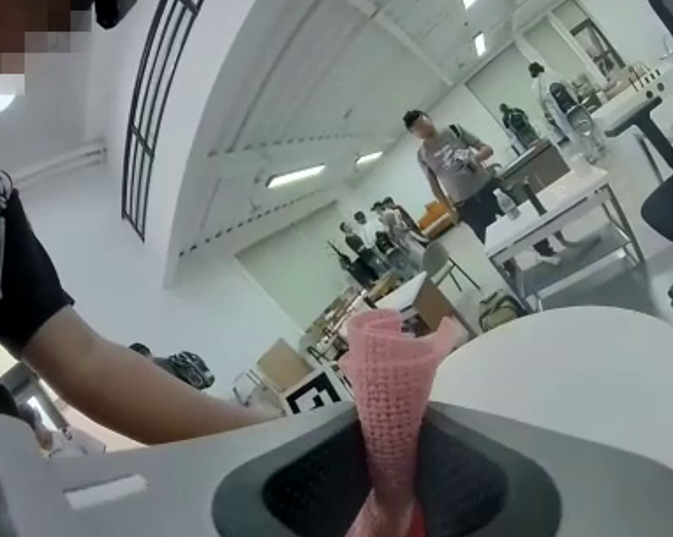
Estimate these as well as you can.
Question: how far between the pink cloth at x=390, y=444 and pixel x=251, y=104
Answer: 290 centimeters

Question: Kindly provide the distance between pixel x=370, y=460 and pixel x=208, y=347.
Answer: 394 centimeters

